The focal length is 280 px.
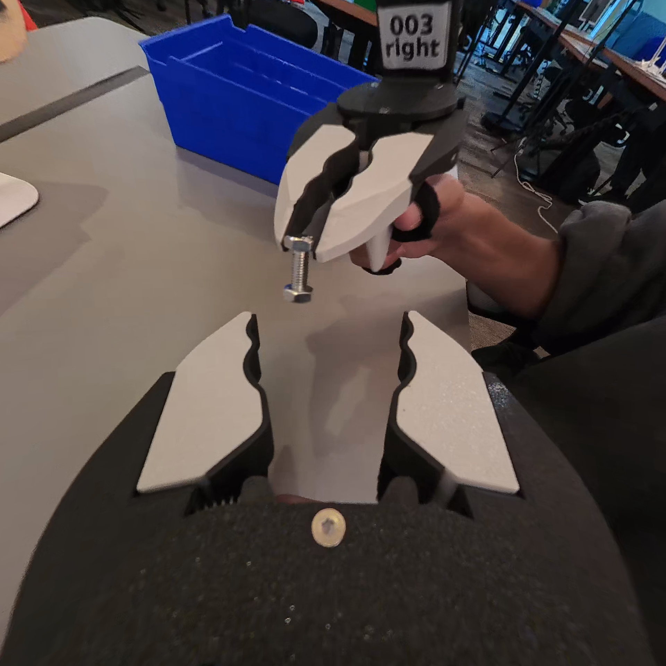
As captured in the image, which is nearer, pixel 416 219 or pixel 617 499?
pixel 416 219

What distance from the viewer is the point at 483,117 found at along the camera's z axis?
299.8cm

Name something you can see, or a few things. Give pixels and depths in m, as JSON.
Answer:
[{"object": "silver hex nut", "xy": [299, 294], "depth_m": 0.127}, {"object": "bolt", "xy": [301, 266], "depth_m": 0.125}, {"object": "blue bin", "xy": [245, 96], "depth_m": 0.308}, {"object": "grey table", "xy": [108, 287], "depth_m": 0.255}]

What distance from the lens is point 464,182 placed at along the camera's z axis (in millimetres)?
2195

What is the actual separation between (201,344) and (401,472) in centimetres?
7.7

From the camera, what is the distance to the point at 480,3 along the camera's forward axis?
8.323 feet

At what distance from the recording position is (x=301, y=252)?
0.120 metres

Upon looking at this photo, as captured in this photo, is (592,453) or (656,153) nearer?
(592,453)

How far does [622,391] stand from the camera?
0.812 feet

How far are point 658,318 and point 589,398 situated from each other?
8.6 cm

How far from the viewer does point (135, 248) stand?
0.284 metres

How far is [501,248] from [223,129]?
0.355 m

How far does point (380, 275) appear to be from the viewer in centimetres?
35.3

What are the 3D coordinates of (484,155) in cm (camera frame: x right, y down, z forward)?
(141.1, -165.7, 260.9)

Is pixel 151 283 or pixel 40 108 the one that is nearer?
pixel 151 283

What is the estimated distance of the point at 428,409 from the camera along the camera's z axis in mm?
76

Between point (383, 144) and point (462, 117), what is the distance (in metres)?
0.050

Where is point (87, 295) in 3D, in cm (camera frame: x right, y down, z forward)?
(-21.6, -3.3, 24.6)
